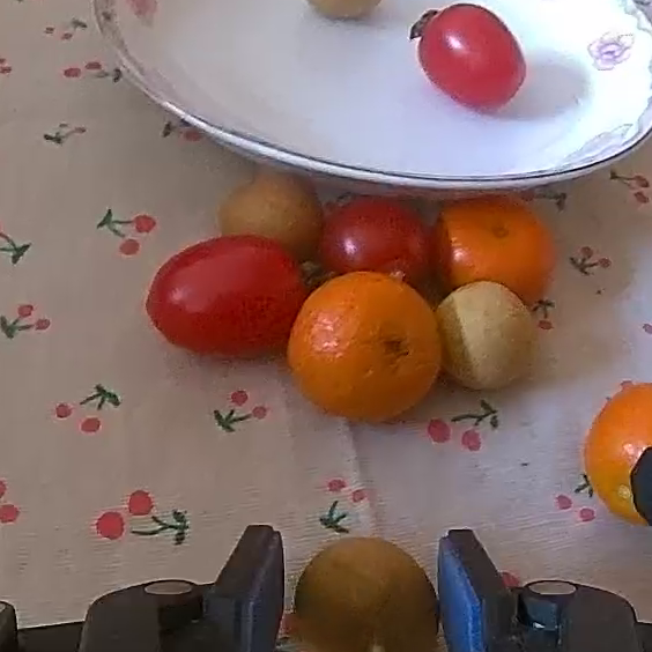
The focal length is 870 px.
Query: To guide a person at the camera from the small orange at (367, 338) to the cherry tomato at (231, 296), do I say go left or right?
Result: Left.
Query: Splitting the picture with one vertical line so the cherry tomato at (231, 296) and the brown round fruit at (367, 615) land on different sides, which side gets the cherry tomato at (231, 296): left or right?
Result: Left.
